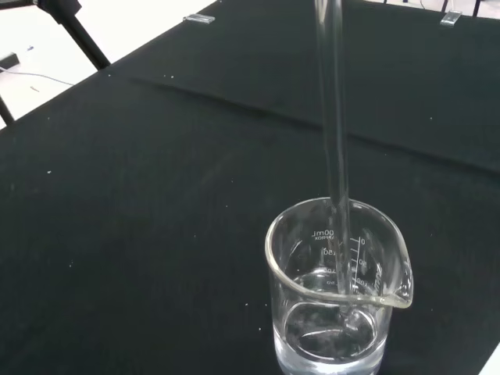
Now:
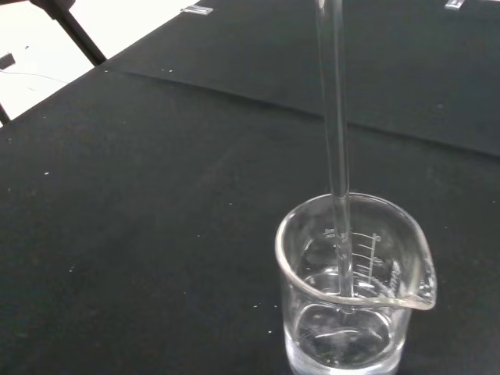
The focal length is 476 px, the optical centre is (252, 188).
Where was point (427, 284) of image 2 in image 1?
[406, 285]
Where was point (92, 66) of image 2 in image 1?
[95, 70]
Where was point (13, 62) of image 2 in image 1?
[17, 62]
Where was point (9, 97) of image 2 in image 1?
[13, 96]
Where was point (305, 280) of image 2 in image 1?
[294, 280]
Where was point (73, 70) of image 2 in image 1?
[76, 72]
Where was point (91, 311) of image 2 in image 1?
[88, 306]
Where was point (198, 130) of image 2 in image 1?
[197, 135]
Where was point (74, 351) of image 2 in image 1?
[72, 344]
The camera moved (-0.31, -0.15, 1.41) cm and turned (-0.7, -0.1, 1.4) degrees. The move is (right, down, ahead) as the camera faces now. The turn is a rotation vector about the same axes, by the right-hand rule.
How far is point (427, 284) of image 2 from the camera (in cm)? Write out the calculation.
Same point in image 1: (406, 285)
Lens distortion: small
With the camera's turn undone = (406, 285) rotated by (0.7, 0.1, -1.4) degrees = (409, 275)
Shift in x = 409 - 427 = -18 px
Pixels from centre = 409 - 252 = 157 px
Depth = (focal length * move right - pixels from centre * move ahead) / shift = (476 * (-0.31) - 157 * 1.41) / (-18) = (-147.56 - 221.37) / (-18) = -368.93 / (-18) = 20.5 cm
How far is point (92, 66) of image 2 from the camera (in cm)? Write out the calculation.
Same point in image 1: (95, 70)
Lens distortion: small
With the camera's turn undone = (95, 70) rotated by (0.7, 0.1, -1.4) degrees = (93, 68)
Shift in y = 68 - 66 = 2 px, too small to triangulate
Depth ~ 60.1 cm
